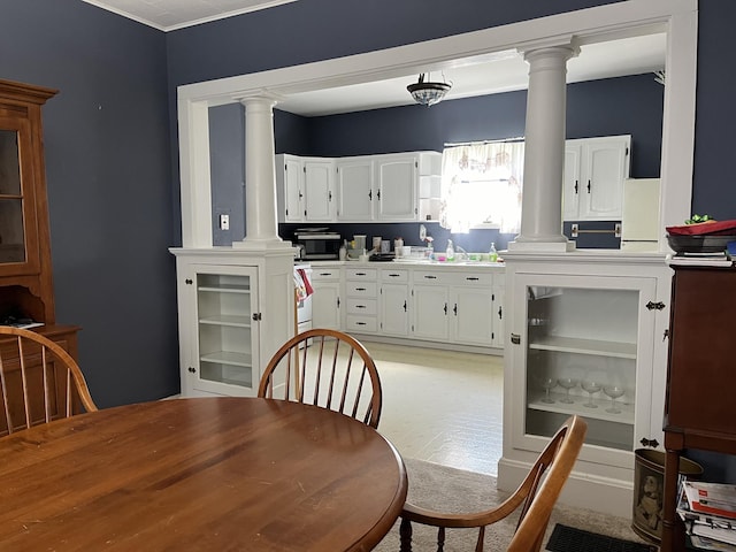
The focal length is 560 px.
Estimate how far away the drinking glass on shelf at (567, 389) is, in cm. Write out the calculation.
Edge pixels: (567, 377), (567, 404)
Real size ≈ 13.4 cm
Apparent size = 404 - 377 = 27 px
Distance = focal length × real size / apparent size = 560 × 13.4 / 27 = 277.9 cm
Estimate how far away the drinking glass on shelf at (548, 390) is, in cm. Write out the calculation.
Edge pixels: (550, 377), (547, 403)
Real size ≈ 13.2 cm
Apparent size = √((550 - 547)² + (403 - 377)²) = 26 px
Distance = focal length × real size / apparent size = 560 × 13.2 / 26 = 284.3 cm
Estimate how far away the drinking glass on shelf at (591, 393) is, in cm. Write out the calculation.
Edge pixels: (591, 380), (591, 408)
Real size ≈ 13.6 cm
Apparent size = 408 - 380 = 28 px
Distance = focal length × real size / apparent size = 560 × 13.6 / 28 = 272.0 cm
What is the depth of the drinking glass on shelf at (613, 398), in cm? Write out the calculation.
Edge pixels: (613, 385), (613, 414)
Real size ≈ 13.6 cm
Apparent size = 414 - 385 = 29 px
Distance = focal length × real size / apparent size = 560 × 13.6 / 29 = 262.6 cm
